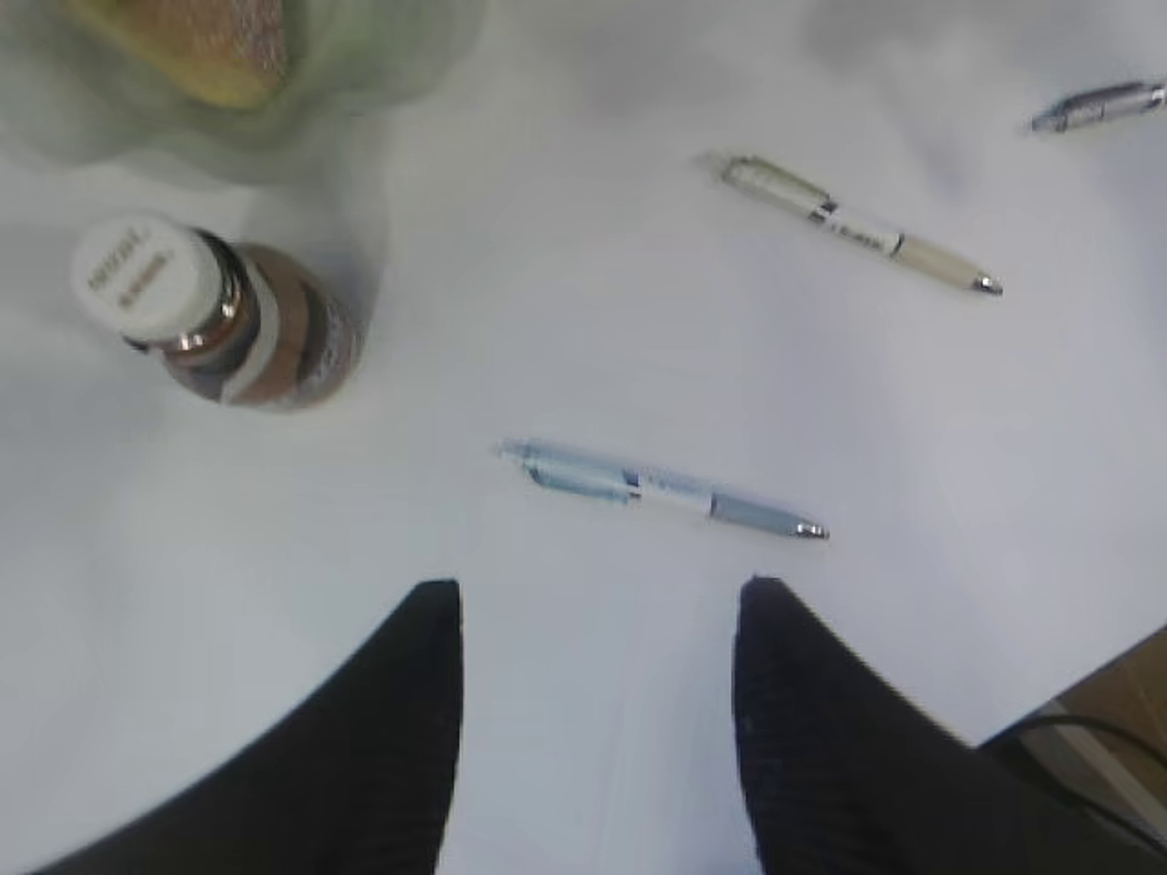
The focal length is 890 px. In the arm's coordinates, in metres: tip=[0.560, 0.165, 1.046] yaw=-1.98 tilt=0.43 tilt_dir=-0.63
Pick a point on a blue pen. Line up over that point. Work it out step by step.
Blue pen: pixel (666, 494)
Where the gripper would land: (528, 515)
Offset right in the image ≈ 0.060 m
Offset up in the image ≈ 0.010 m
Image right, in the arm's axes = (cos(yaw), sin(yaw)) = (cos(-1.98), sin(-1.98)) = (-0.398, -0.917)
Image up, in the arm's axes = (-sin(yaw), cos(yaw)) = (0.917, -0.398)
Move = offset right * image right + offset up * image up = 0.060 * (-0.398, -0.917) + 0.010 * (0.917, -0.398) = (-0.015, -0.059) m
New position = tip + move = (0.560, 0.165) + (-0.015, -0.059) = (0.545, 0.106) m
Length of the move = sqrt((-0.015)^2 + (-0.059)^2) = 0.061 m
Lined up to begin with (within 0.02 m)? 0.061 >= 0.02, so no
